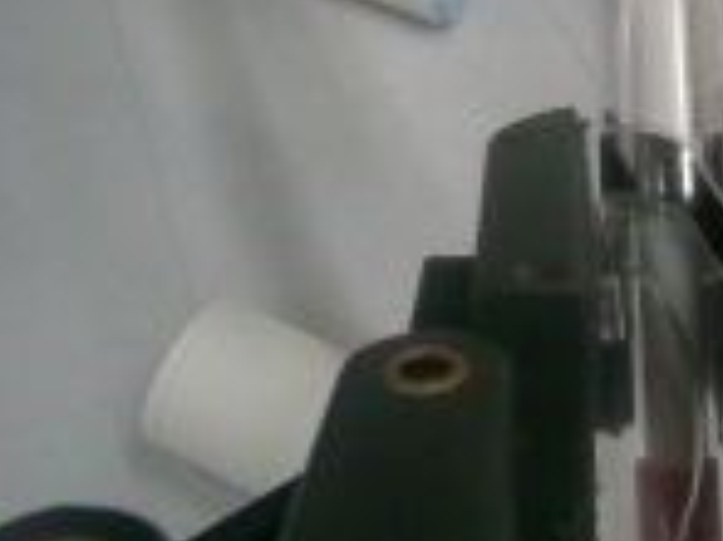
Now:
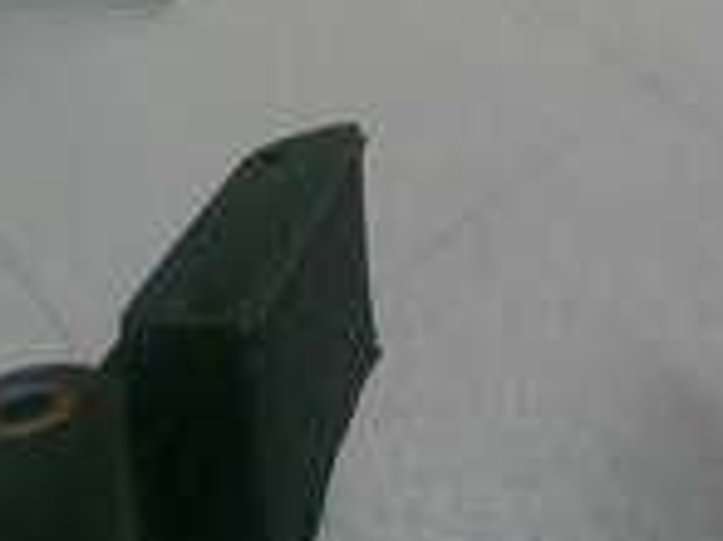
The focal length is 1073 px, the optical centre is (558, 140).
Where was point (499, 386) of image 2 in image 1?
out of view
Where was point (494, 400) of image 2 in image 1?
out of view
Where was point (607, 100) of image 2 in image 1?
out of view
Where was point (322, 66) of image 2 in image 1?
out of view
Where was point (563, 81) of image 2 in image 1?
out of view
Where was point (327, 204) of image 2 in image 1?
on the gripper
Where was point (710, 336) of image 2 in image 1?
out of view
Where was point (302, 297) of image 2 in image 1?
on the gripper
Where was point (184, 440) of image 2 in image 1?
on the gripper
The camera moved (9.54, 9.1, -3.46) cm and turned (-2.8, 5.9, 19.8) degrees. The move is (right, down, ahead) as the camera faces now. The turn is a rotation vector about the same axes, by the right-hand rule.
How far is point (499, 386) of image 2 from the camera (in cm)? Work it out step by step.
Match in image 1: out of view, so can't triangulate
Depth: about 14.2 cm
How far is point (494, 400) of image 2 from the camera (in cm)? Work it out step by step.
Match in image 1: out of view, so can't triangulate
Depth: about 14.1 cm
